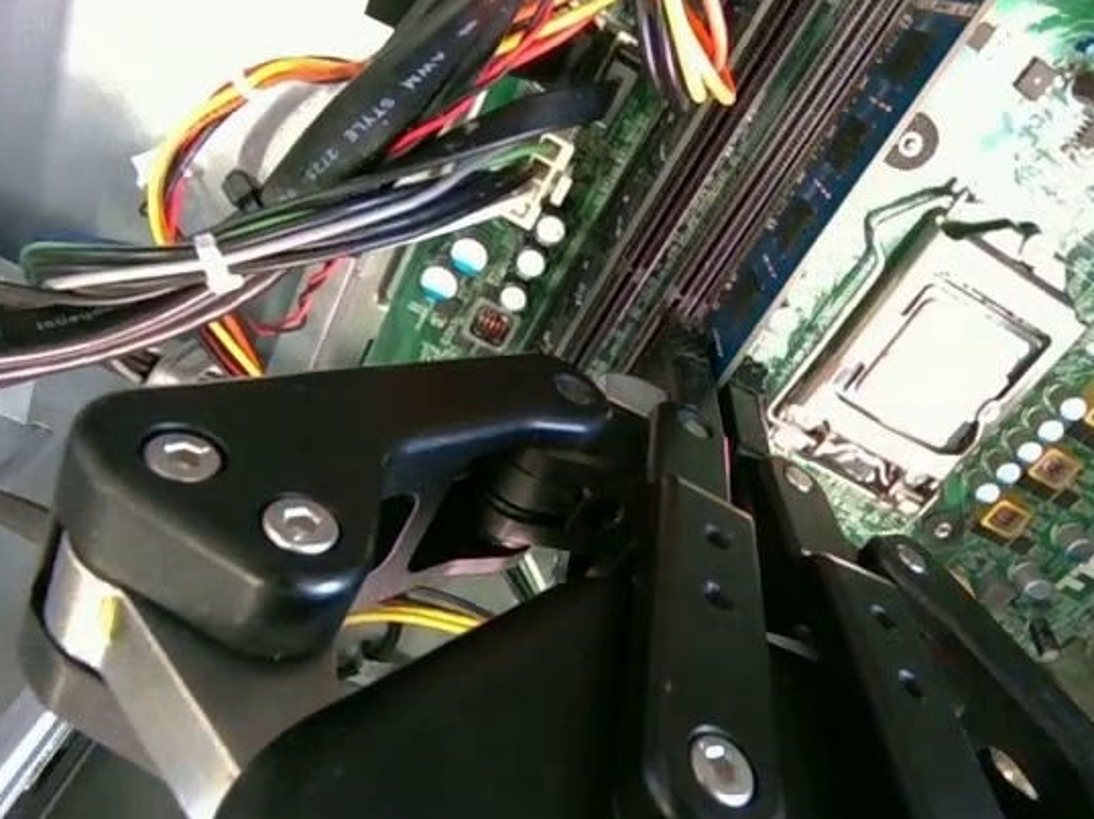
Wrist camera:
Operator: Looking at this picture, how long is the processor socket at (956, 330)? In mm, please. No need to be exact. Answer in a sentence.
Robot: It's 65 mm long.
